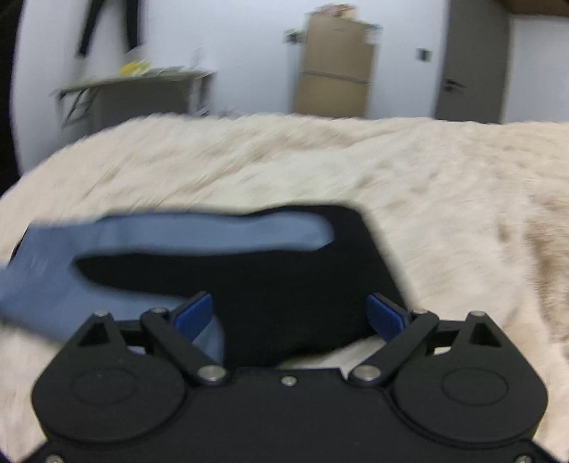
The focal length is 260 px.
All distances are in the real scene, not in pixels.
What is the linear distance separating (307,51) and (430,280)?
1227 millimetres

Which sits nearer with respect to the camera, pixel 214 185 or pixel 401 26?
pixel 214 185

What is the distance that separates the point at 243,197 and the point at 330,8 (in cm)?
124.9

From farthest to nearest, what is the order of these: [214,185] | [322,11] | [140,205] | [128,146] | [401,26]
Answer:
[401,26]
[322,11]
[128,146]
[214,185]
[140,205]

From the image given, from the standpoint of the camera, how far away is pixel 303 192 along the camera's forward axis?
366 mm

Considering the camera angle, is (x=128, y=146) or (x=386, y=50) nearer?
(x=128, y=146)

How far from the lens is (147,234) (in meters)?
0.232

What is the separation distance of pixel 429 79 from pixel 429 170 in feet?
4.971

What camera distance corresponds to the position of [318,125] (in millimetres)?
627

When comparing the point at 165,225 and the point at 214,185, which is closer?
the point at 165,225

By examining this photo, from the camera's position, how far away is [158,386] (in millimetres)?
47

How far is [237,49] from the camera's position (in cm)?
130.0

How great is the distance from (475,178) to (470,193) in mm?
86

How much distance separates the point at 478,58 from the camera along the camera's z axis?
1292mm

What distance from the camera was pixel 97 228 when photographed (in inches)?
9.01

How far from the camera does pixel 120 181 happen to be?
36.2cm

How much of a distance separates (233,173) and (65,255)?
29.6cm

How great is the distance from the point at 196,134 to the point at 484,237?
0.579m

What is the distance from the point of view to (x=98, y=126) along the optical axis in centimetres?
138.2

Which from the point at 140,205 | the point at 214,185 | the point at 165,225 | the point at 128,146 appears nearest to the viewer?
the point at 165,225

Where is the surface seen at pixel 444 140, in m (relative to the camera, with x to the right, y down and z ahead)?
(0.422, -0.256, 0.609)

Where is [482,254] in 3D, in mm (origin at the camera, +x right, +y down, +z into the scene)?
(209, 23, 235)

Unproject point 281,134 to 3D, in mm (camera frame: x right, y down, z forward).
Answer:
(-23, -219, 557)
